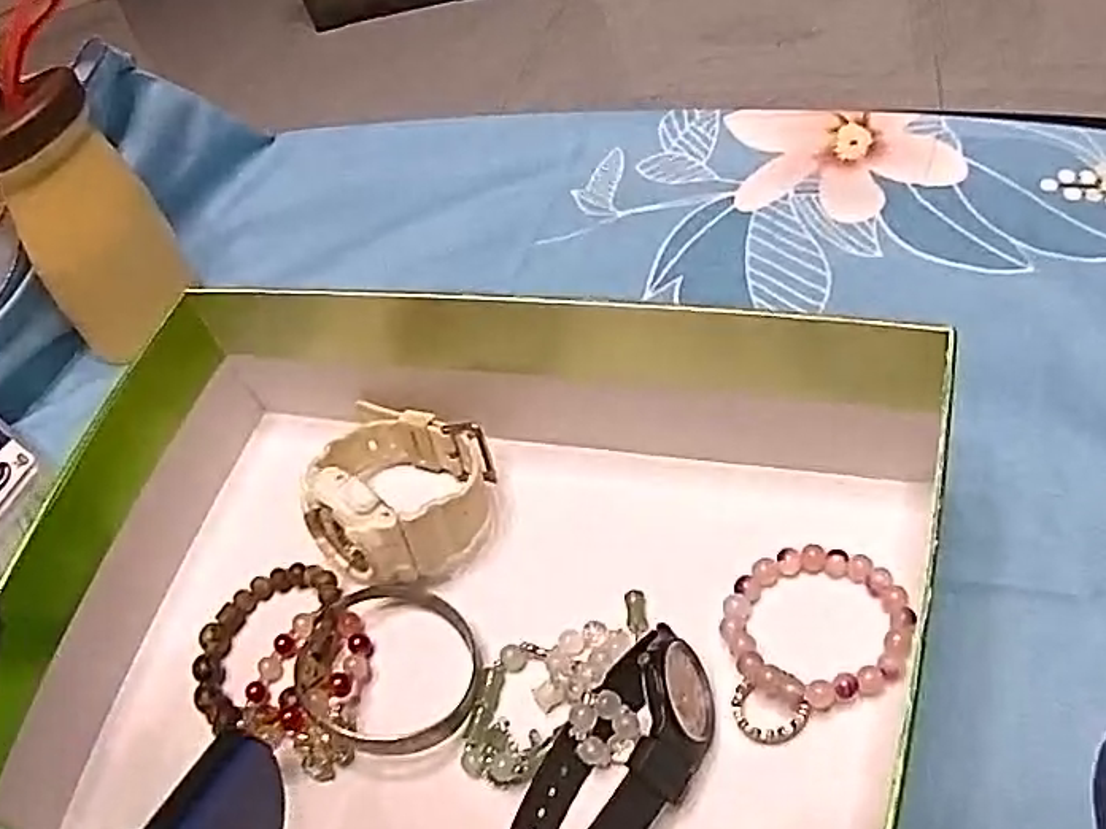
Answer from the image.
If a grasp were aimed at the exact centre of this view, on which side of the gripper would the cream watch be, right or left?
Left
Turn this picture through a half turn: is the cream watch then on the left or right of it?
Right
